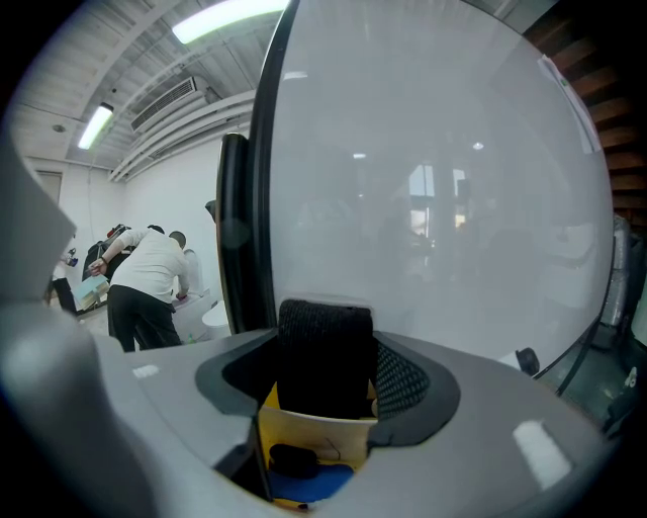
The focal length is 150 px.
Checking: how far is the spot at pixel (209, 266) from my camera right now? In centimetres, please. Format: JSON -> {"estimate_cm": 186.8}
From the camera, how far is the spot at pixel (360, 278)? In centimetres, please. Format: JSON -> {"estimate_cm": 9.9}
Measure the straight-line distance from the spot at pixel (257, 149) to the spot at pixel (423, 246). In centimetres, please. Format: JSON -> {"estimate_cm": 13.7}
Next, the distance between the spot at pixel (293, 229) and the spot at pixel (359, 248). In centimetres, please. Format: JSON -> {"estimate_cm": 4.5}
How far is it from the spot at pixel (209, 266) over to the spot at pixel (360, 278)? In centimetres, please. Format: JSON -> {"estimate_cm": 243.7}
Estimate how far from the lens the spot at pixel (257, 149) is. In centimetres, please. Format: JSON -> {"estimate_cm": 9.4}
